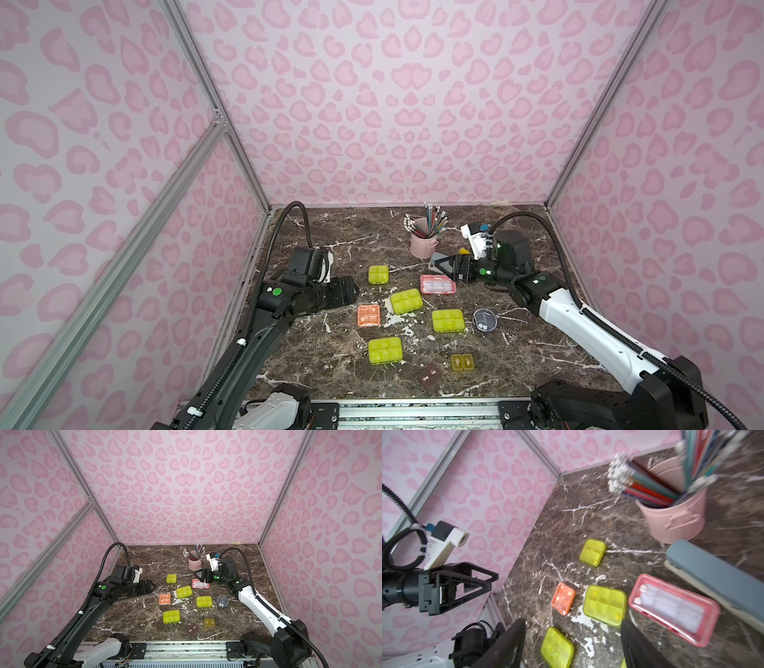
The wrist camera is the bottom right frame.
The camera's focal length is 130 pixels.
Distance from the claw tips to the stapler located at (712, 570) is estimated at eight inches.
